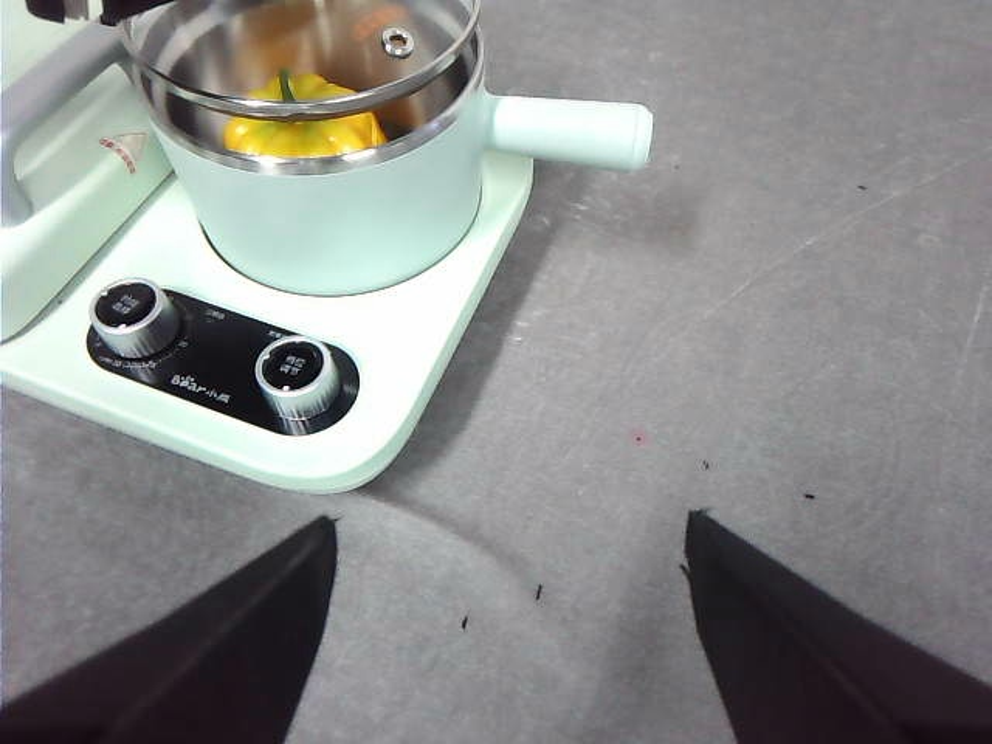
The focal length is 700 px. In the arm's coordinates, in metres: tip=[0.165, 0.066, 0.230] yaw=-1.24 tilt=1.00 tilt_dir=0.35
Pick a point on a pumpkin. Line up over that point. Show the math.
Pumpkin: at (306, 130)
Going straight down, the gripper lands at: (523, 741)
Gap right in the image: about -0.099 m
Gap up in the image: about 0.240 m
Image right, in the arm's axes = (cos(yaw), sin(yaw)) = (cos(-1.24), sin(-1.24)) = (0.325, -0.946)
Image up, in the arm's axes = (-sin(yaw), cos(yaw)) = (0.946, 0.325)
Move = gap right * image right + gap up * image up = -0.099 * (0.325, -0.946) + 0.240 * (0.946, 0.325) = (0.195, 0.172) m
New position = tip + move = (0.165, 0.066) + (0.195, 0.172) = (0.360, 0.238) m
Distance to move = sqrt(0.195^2 + 0.172^2) = 0.260 m
Lined up before the move (within 0.02 m)? 0.260 >= 0.02, so no
